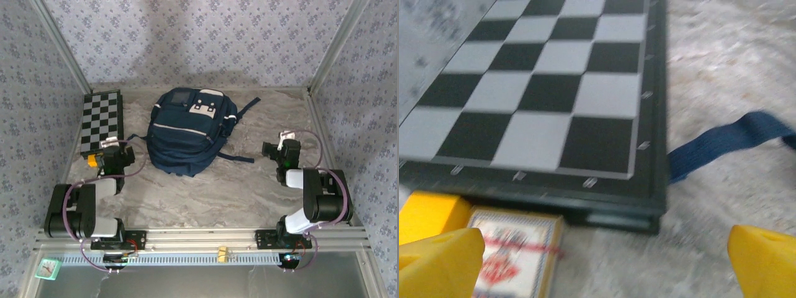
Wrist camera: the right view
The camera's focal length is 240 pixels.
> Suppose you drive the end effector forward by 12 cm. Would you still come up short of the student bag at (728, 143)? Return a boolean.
False
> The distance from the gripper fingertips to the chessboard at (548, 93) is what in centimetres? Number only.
11
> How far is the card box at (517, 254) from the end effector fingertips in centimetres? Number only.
7
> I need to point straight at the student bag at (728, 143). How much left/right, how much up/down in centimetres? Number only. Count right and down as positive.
(7, -1)
